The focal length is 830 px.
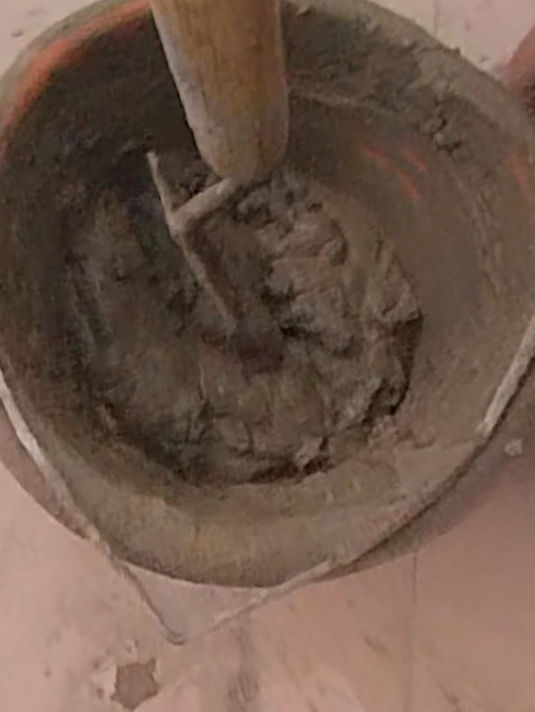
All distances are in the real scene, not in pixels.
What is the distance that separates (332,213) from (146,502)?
203 millimetres

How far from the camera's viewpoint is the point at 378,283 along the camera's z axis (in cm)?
41.9

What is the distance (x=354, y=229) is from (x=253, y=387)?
98 millimetres

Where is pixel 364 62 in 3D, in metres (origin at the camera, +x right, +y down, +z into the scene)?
(0.044, -0.134, 0.373)

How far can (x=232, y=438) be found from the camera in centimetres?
39.4

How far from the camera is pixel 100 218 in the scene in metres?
0.400

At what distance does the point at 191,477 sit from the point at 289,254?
120 mm

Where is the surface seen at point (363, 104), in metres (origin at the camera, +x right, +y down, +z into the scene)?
(0.045, -0.120, 0.390)

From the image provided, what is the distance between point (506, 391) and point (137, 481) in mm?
162

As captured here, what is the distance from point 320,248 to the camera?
42.2 centimetres

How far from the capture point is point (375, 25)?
36.0 cm

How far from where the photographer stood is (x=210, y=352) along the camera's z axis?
1.326 feet

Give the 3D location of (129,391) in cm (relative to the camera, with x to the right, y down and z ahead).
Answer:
(-6.5, 1.5, 38.9)

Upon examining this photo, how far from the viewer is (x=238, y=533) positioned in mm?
284

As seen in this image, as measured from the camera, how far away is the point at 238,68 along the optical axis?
233 mm

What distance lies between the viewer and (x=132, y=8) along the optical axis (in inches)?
13.78

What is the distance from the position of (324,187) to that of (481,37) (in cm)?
23.6
